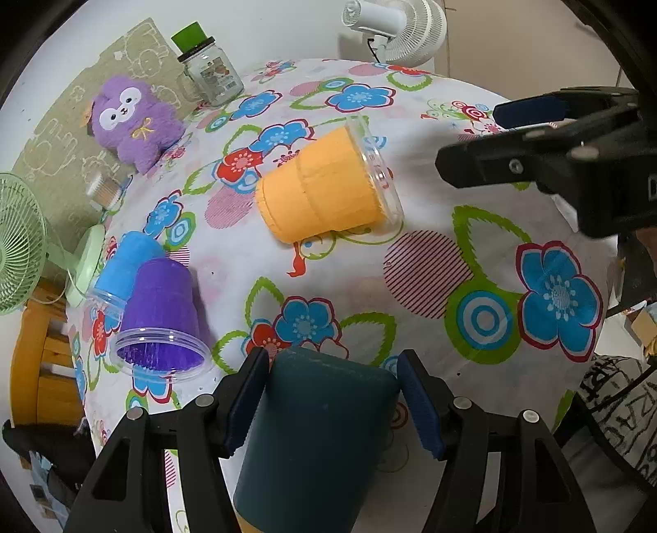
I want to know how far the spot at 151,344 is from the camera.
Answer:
16.3 cm
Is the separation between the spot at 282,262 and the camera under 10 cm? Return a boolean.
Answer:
False
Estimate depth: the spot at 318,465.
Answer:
9.1 cm
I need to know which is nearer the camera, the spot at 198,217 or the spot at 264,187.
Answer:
The spot at 264,187
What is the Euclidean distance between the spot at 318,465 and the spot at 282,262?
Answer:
13.9 cm
